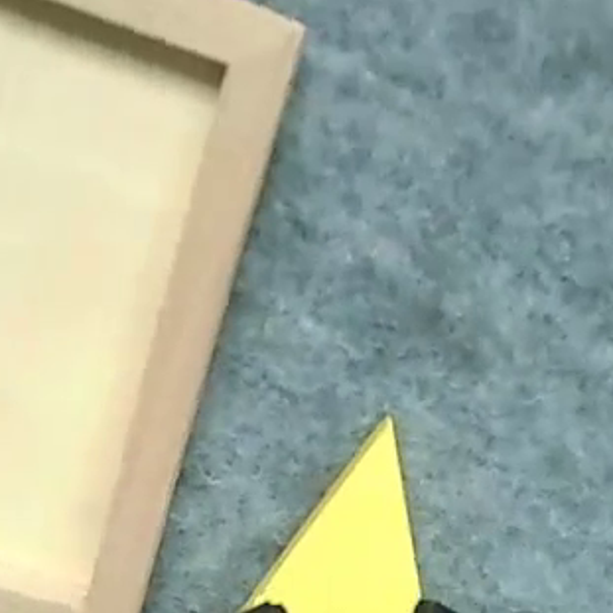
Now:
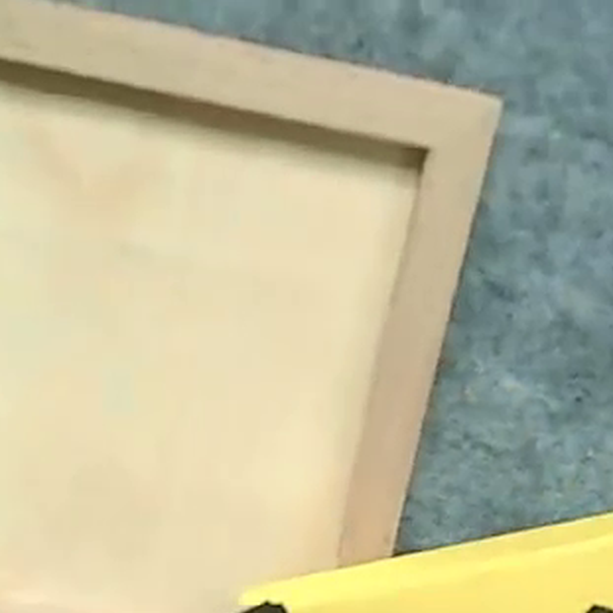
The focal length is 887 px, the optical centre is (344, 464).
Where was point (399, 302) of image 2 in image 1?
[192, 223]
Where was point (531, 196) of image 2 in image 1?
[341, 134]
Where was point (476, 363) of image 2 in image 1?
[276, 300]
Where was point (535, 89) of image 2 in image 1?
[349, 24]
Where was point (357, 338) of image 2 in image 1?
[154, 259]
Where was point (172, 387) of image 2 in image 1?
out of view
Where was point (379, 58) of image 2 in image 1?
out of view
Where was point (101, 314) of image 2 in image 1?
out of view
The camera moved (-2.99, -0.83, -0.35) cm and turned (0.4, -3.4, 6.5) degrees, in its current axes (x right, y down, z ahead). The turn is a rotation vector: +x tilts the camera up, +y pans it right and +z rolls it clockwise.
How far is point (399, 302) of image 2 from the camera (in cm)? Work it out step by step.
Same point in image 1: (192, 223)
Lens distortion: small
Corrected for the turn = (192, 223) rotated by (-0.4, 3.4, -6.5) degrees = (220, 247)
Shift in x = 220 - 399 = -179 px
Pixels from centre = 220 - 344 = -124 px
Depth = (focal length * move right - pixels from centre * move ahead) / shift = (887 * (-2.99) - (-124) * (-0.35)) / (-179) = (-2652.13 - 43.4) / (-179) = -2695.53 / (-179) = 15.1 cm
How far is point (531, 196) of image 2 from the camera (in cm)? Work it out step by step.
Same point in image 1: (341, 134)
Lens distortion: small
Corrected for the turn = (341, 134) rotated by (-0.4, 3.4, -6.5) degrees = (357, 140)
Shift in x = 357 - 531 = -174 px
Pixels from centre = 357 - 344 = 13 px
Depth = (focal length * move right - pixels from centre * move ahead) / shift = (887 * (-2.99) - 13 * (-0.35)) / (-174) = (-2652.13 - (-4.55)) / (-174) = -2647.58 / (-174) = 15.2 cm
